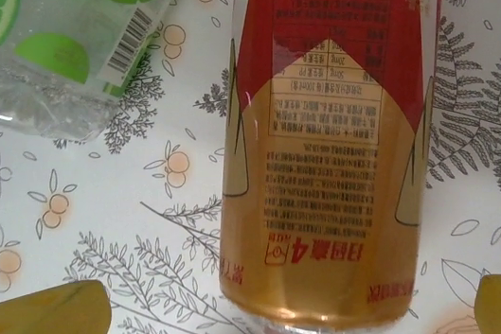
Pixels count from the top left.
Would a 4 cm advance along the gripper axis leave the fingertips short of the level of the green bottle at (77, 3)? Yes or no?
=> yes
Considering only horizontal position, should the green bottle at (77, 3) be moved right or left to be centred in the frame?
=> right
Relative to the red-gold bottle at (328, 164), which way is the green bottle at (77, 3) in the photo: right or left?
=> left
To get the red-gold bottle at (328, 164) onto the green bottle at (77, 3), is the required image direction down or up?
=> up
